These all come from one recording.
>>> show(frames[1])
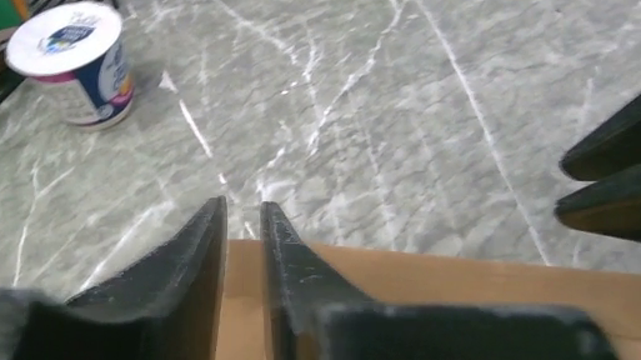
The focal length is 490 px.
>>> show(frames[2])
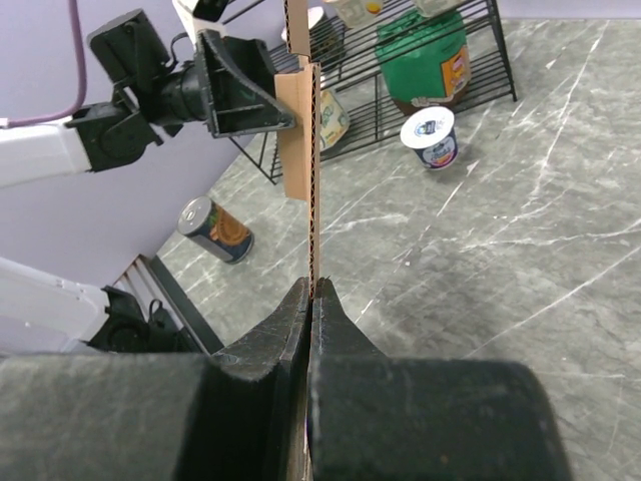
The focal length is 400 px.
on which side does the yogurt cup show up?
right

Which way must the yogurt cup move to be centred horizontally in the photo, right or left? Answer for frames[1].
right

